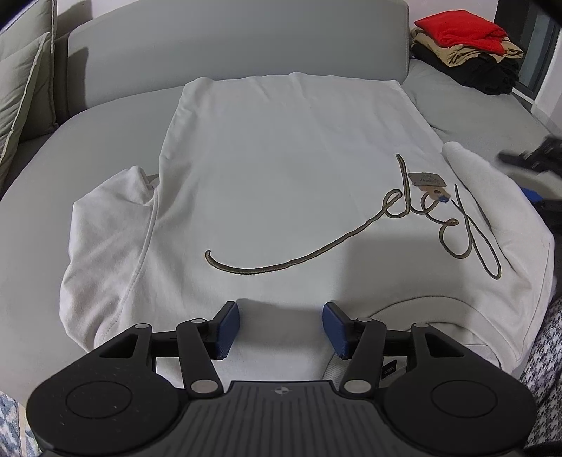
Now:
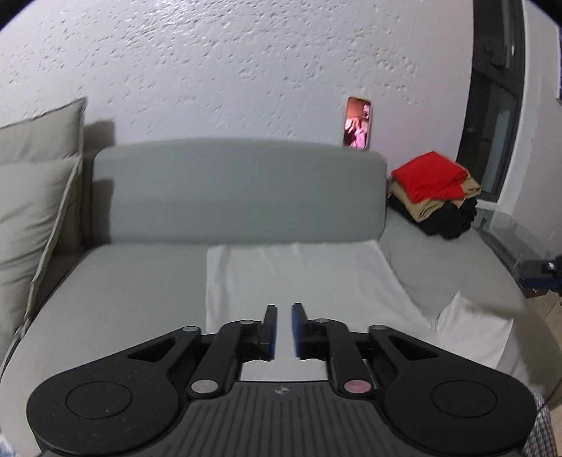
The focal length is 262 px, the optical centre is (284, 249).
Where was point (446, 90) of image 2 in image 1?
out of view
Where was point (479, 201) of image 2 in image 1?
[516, 90]
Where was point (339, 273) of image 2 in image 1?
[350, 101]
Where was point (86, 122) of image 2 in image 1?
[60, 9]
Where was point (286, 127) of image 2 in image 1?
out of view
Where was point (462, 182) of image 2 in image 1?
[500, 40]
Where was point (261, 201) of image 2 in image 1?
[253, 33]
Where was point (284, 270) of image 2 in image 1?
[277, 95]
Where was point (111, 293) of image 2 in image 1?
[70, 149]
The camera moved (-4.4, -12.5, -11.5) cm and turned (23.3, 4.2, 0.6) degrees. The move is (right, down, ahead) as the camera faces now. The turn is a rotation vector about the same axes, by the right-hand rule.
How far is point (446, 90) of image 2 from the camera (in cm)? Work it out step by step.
Match in image 1: out of view, so can't triangulate
Depth by eye: about 61.6 cm
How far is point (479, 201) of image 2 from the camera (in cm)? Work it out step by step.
Match in image 1: (516, 90)
Lens distortion: too large to triangulate
Depth by eye: about 92.7 cm
